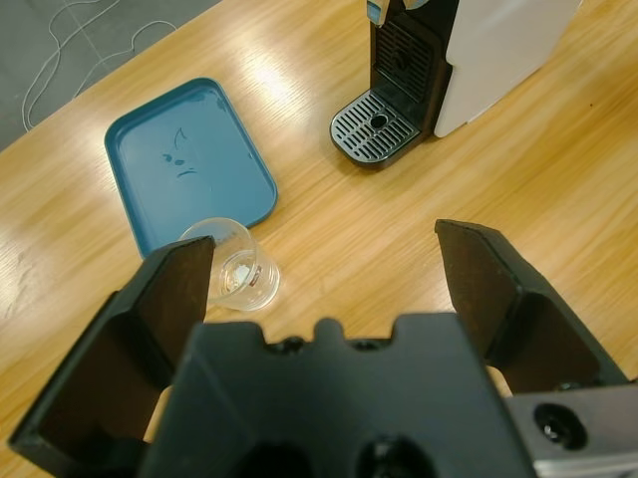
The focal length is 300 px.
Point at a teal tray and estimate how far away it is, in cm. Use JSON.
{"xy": [188, 160], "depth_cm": 37.1}
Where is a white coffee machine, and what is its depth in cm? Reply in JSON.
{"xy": [479, 50], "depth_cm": 24.2}
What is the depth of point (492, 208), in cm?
30.7
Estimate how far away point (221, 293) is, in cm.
30.8
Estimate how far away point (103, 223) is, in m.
0.360
